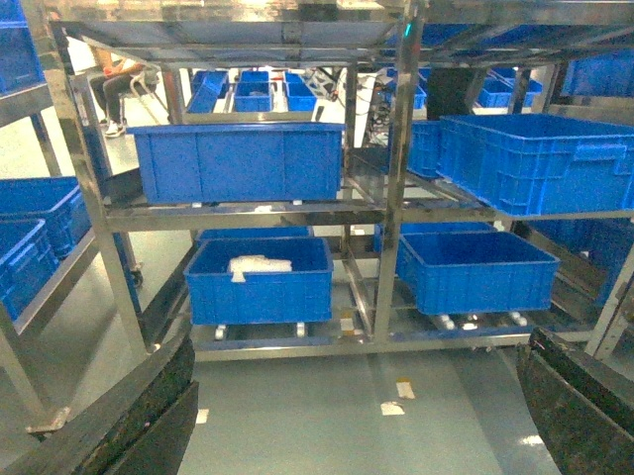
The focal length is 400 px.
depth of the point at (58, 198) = 144 centimeters
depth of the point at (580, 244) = 150 centimeters
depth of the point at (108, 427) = 7 centimeters
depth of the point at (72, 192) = 135 centimeters
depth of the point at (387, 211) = 92 centimeters
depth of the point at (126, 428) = 7 centimeters
